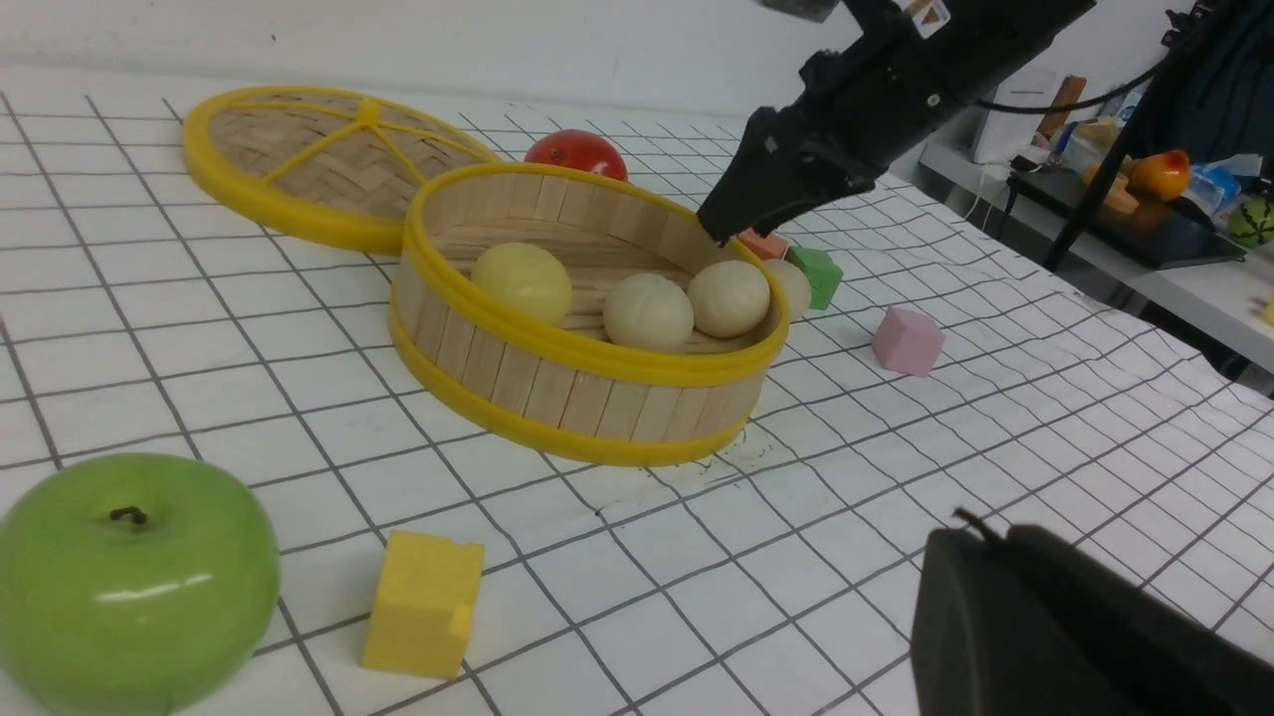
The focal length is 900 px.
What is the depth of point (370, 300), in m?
0.504
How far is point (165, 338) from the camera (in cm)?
42.2
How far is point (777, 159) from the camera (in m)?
0.472
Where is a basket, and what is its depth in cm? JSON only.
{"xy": [558, 349], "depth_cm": 41.5}
